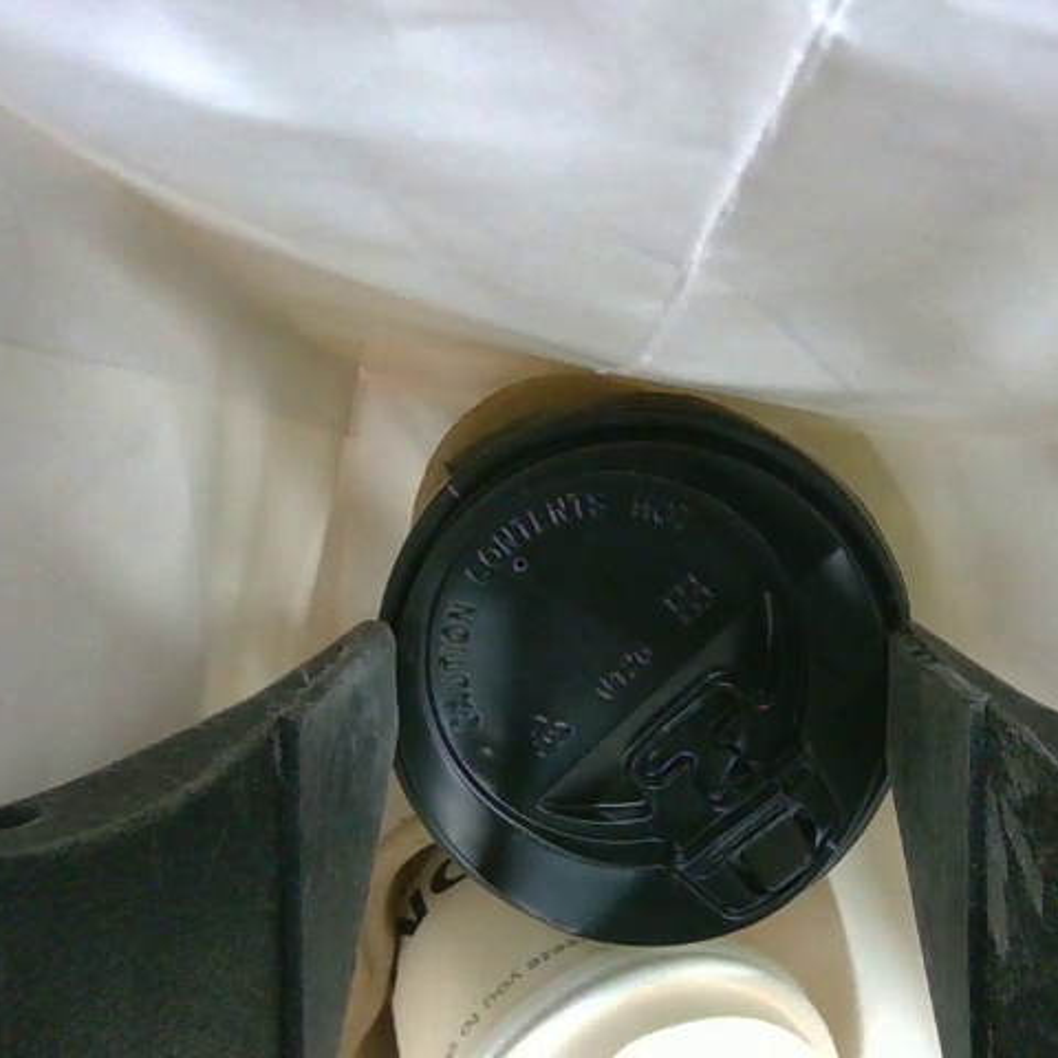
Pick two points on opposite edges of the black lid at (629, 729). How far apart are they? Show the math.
Actual size ≈ 8.8 cm
Opposite edges: (605, 939), (669, 398)
Size in pixels = sqrt((669 - 605)^2 + (939 - 398)^2) = 545 px
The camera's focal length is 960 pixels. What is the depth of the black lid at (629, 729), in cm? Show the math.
Depth = focal length * actual size / size in pixels = 960 * 8.8 / 545 = 15.5 cm
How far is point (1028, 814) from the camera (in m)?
0.091
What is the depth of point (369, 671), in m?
0.126
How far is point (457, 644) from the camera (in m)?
0.146
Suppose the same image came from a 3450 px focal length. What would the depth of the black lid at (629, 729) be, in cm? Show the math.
Depth = focal length * actual size / size in pixels = 3450 * 8.8 / 545 = 55.7 cm
